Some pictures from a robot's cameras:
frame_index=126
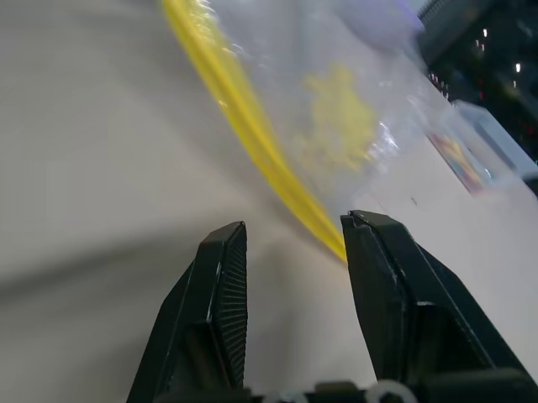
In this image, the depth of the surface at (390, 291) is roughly 0.064 metres.
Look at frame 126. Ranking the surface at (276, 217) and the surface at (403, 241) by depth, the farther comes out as the surface at (276, 217).
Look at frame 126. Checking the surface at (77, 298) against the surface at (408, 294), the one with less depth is the surface at (408, 294).
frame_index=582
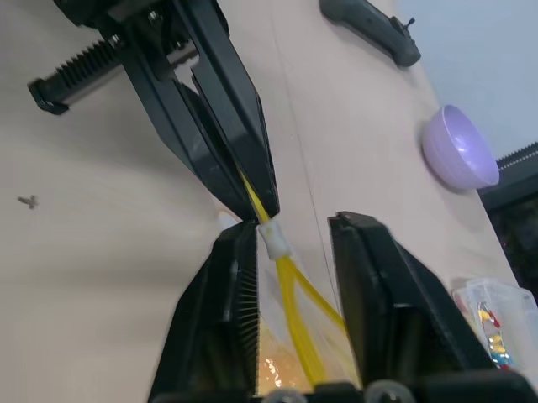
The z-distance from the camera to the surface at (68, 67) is 0.124 metres.
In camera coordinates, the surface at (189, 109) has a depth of 0.104 metres.
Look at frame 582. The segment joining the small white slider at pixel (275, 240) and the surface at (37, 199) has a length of 0.141 metres.
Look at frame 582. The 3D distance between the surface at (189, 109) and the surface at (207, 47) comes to 0.019 metres.
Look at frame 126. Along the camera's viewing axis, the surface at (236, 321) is 0.076 metres out.
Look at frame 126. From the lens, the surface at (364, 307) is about 0.078 metres away.
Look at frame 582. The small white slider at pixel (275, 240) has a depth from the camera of 0.103 metres.
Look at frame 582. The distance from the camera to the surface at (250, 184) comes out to 0.101 metres.
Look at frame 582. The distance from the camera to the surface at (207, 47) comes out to 0.099 metres.
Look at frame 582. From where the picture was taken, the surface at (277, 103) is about 0.329 metres away.
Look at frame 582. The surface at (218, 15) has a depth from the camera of 0.103 metres.
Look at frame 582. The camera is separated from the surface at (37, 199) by 0.172 metres.
